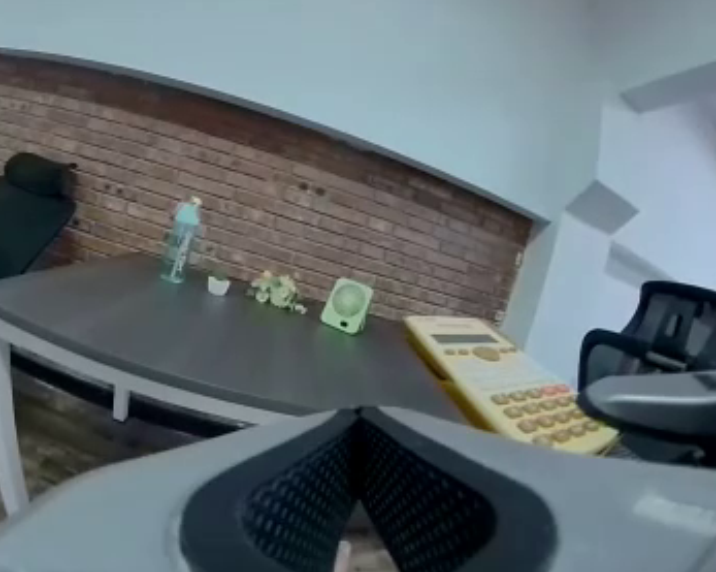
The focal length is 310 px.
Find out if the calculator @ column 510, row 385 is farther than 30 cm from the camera No
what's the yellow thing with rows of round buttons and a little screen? it's a calculator.
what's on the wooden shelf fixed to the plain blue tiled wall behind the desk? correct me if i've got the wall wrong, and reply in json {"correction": "the wall behind the desk is brick, not blue tile, and there's no wooden shelf on it"}
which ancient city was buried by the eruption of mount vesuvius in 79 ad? pompeii was buried by that eruption, along with nearby towns like herculaneum.
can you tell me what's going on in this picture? it's a tilted view from a gripper of a dark-topped desk against a brick wall, with a few small items on it and black office chairs nearby.
